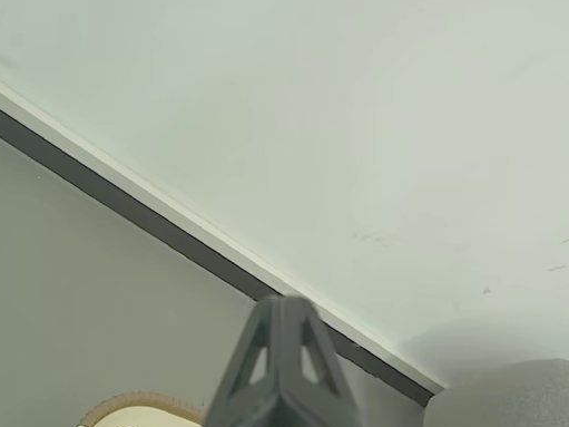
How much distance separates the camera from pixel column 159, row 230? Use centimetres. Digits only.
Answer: 73.5
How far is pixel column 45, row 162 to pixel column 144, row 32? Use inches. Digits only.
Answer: 8.8
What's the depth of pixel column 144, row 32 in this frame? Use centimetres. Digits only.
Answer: 59.4
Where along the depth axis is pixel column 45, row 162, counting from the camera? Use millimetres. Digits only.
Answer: 692
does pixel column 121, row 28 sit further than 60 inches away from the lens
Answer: no
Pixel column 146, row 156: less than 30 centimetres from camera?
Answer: no
